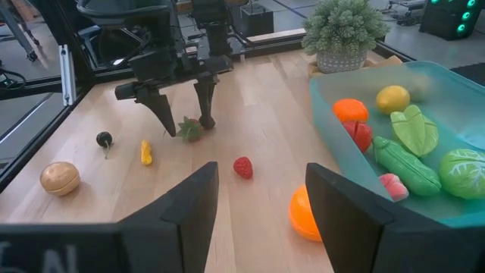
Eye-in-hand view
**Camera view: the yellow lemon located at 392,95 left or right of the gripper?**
right

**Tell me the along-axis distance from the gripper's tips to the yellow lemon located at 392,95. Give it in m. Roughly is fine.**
0.26

